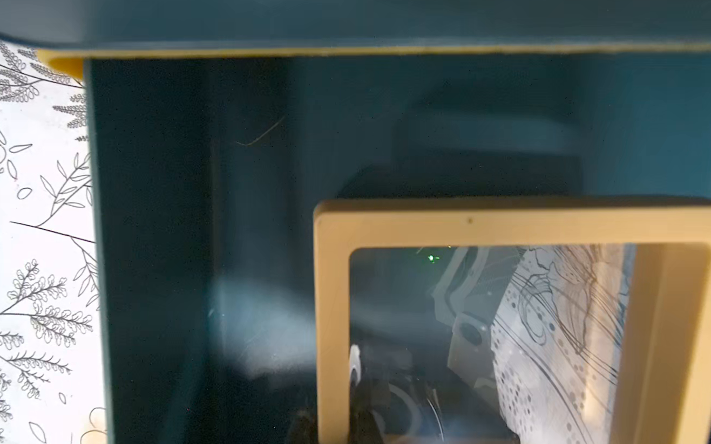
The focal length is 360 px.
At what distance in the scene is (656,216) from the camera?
0.083m

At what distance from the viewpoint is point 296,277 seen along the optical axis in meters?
0.132

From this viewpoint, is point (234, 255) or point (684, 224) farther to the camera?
point (234, 255)

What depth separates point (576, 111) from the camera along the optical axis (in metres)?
0.129

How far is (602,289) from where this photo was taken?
0.133 meters

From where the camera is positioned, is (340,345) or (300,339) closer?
(340,345)

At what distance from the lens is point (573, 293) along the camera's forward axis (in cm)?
13.3

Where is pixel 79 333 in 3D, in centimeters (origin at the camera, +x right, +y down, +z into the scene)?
(-10.8, 4.1, 13.3)

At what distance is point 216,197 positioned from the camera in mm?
128

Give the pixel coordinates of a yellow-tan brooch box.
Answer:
(532, 222)

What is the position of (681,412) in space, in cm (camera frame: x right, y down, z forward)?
(7.6, 4.2, 9.2)

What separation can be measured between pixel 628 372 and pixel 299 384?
0.103 m

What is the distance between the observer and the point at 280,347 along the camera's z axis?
0.134 meters

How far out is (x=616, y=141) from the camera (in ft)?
0.427

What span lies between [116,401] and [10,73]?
0.425 ft

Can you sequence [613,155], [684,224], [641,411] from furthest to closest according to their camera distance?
[613,155] → [641,411] → [684,224]

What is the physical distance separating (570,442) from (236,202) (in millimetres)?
146

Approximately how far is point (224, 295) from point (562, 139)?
0.130 m
